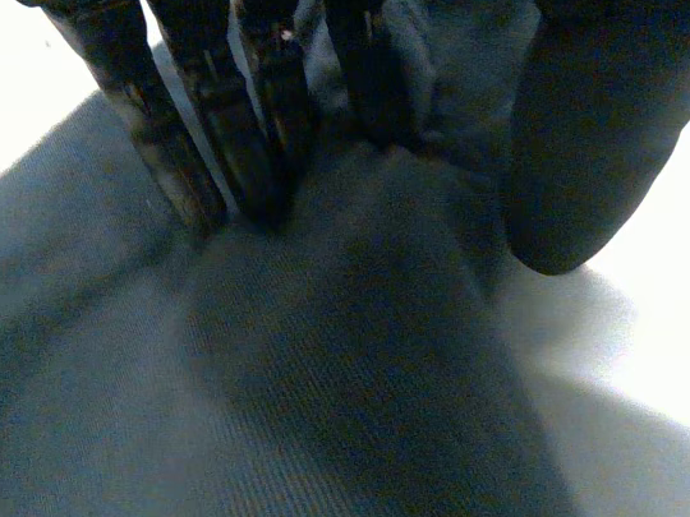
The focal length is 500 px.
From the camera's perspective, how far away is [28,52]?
54.3 cm

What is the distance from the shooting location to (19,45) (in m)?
0.536

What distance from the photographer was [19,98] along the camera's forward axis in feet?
1.781

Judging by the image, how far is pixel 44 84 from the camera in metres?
0.555
